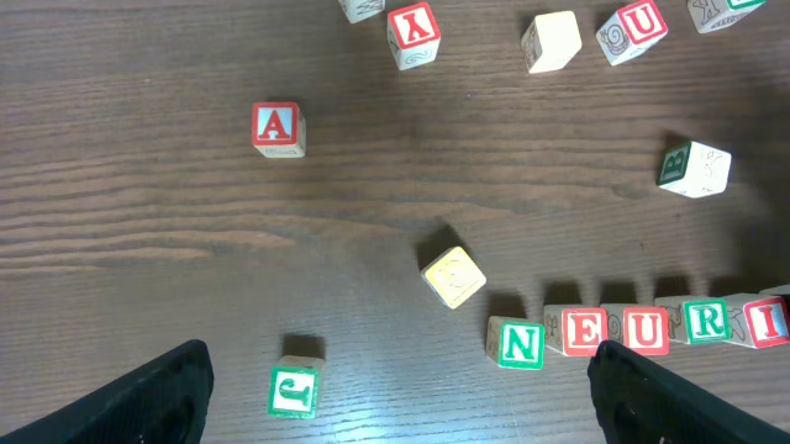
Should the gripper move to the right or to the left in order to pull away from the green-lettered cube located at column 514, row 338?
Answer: left
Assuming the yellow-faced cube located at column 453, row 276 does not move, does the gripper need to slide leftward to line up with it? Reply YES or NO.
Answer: NO
